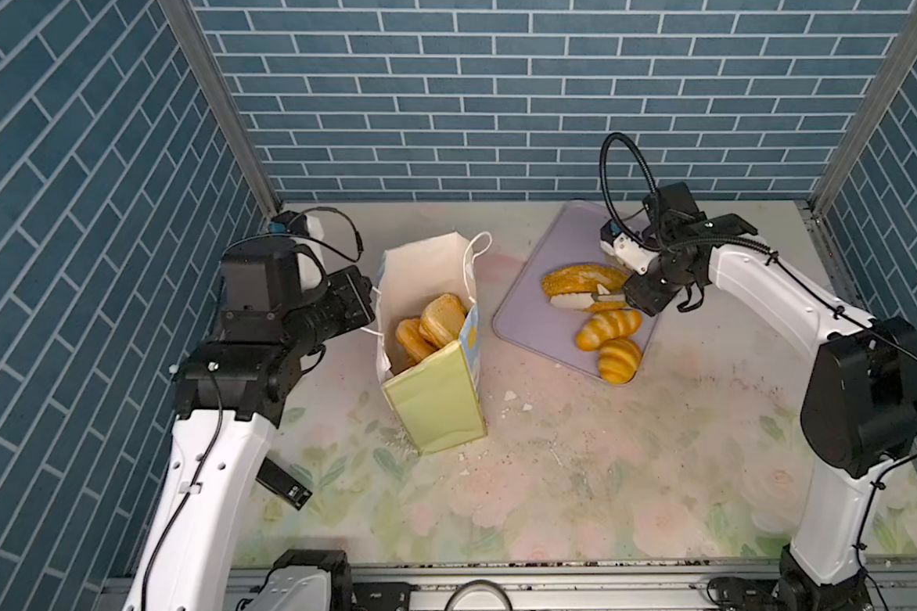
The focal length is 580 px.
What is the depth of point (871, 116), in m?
1.097
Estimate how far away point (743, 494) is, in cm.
85.8
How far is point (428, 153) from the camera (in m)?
1.195
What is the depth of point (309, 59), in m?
1.029
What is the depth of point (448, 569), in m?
0.822
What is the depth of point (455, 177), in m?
1.230
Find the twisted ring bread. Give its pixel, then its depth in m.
(411, 344), 0.834 m
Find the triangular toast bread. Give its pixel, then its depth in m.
(440, 323), 0.823 m
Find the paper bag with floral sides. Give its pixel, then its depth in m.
(426, 304), 0.851 m
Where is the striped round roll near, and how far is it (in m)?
(619, 358), 0.951 m
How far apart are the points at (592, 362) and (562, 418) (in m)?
0.114
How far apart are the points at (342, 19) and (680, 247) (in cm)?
68.2
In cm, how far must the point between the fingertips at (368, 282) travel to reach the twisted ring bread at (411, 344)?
14.0
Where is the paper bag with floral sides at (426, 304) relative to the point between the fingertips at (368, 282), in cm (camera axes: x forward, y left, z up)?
11.3, -5.6, -3.9
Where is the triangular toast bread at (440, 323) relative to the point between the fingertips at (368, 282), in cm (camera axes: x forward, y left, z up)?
8.5, -8.1, -6.3
